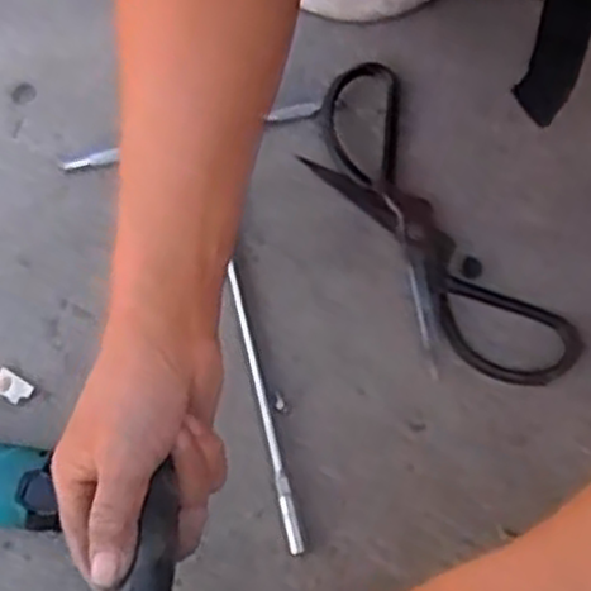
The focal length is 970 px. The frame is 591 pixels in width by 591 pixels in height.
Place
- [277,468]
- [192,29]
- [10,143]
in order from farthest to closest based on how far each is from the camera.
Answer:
[10,143] > [277,468] > [192,29]

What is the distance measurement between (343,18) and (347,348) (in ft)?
0.763

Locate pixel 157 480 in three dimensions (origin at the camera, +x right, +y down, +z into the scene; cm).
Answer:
(-6.2, 8.4, 43.2)

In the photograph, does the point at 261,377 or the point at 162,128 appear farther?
the point at 261,377

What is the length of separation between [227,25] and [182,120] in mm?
48

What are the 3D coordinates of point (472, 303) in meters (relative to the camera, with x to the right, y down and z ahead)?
(0.114, 0.005, 0.624)

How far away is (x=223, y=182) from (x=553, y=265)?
27.0 cm

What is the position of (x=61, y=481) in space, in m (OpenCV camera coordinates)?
(-0.108, 0.086, 0.441)

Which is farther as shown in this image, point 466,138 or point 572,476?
point 466,138

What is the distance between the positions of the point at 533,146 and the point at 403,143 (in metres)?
0.089

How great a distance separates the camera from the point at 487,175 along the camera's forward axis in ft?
2.175

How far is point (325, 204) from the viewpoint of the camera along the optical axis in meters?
0.648

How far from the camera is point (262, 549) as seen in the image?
59.6 cm

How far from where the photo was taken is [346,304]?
0.634 meters

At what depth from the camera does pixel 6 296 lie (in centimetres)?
64.3

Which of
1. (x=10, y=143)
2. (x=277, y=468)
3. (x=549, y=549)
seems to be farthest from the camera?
(x=10, y=143)

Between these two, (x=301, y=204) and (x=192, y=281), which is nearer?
(x=192, y=281)

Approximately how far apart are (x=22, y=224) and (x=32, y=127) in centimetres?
7.3

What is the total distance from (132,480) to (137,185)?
13.4 cm

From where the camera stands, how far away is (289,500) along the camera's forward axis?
0.590 meters

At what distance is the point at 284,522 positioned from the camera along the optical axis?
588 mm

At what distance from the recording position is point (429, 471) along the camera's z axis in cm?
60.3

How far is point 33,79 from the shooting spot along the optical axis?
0.689m
